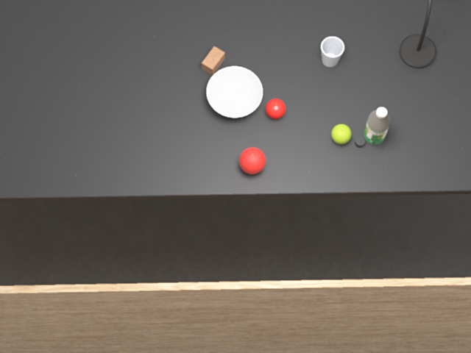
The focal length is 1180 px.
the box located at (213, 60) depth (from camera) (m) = 3.61
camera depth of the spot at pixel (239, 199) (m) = 4.33
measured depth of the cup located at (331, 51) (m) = 3.65
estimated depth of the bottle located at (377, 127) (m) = 3.44
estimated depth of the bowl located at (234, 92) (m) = 3.61
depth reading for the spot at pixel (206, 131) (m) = 3.57
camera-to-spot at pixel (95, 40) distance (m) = 3.67
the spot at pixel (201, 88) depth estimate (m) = 3.62
